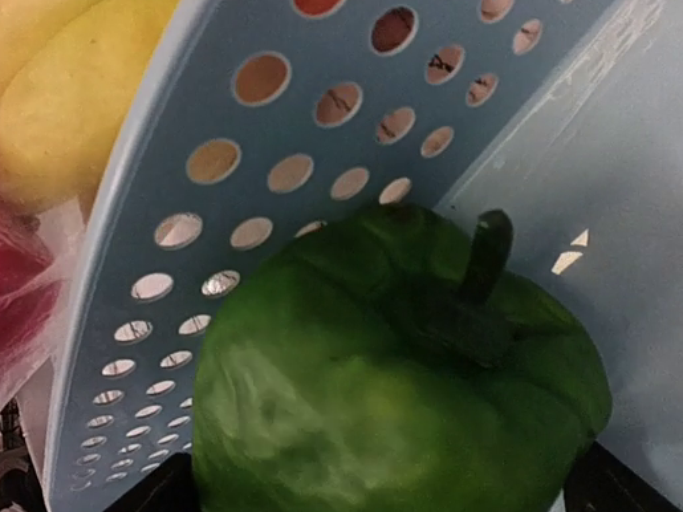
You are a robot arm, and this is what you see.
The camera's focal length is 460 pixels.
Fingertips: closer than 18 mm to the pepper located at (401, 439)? no
